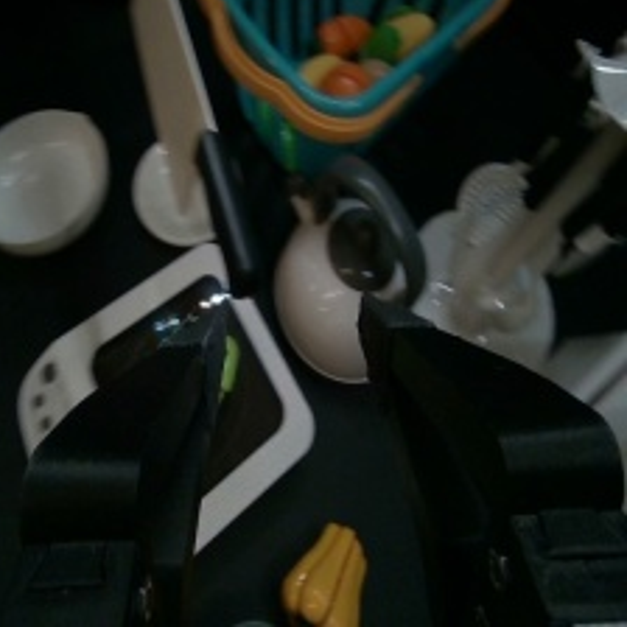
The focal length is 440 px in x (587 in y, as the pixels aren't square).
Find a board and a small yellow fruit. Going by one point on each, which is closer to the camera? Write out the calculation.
Board: at (74, 356), depth ≈ 33.4 cm
Small yellow fruit: at (326, 578), depth ≈ 28.9 cm
Comparison: 28.9 < 33.4
Closer to the camera: small yellow fruit
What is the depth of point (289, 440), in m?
0.325
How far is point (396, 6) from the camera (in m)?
0.495
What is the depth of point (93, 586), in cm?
6.7
